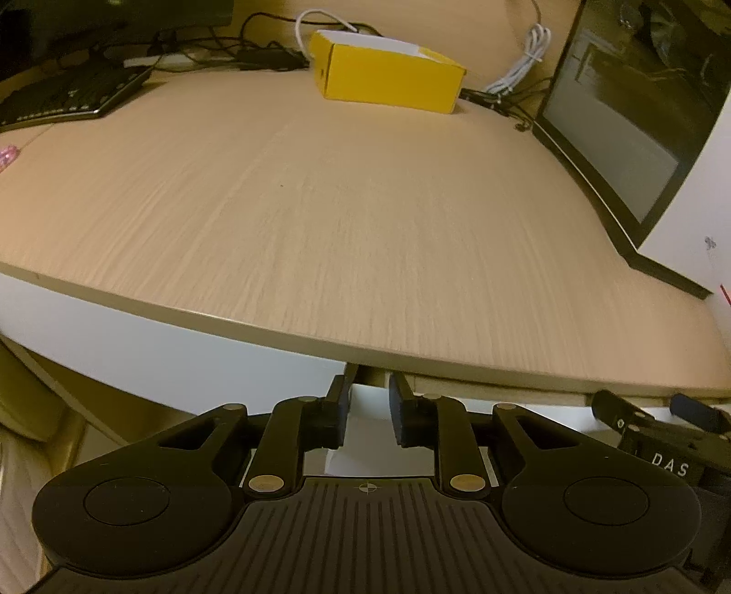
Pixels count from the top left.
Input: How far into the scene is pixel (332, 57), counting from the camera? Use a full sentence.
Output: Pixel (332, 57) sits 32.3 cm from the camera.
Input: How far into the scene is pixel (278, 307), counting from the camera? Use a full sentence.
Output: Pixel (278, 307) sits 16.4 cm from the camera.
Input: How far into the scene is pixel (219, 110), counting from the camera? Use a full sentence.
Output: Pixel (219, 110) sits 30.3 cm from the camera.
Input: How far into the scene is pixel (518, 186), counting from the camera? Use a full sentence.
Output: Pixel (518, 186) sits 30.8 cm from the camera.
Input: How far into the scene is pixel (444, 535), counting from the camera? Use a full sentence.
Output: Pixel (444, 535) sits 4.6 cm from the camera.
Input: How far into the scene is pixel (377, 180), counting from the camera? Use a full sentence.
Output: Pixel (377, 180) sits 25.6 cm from the camera.
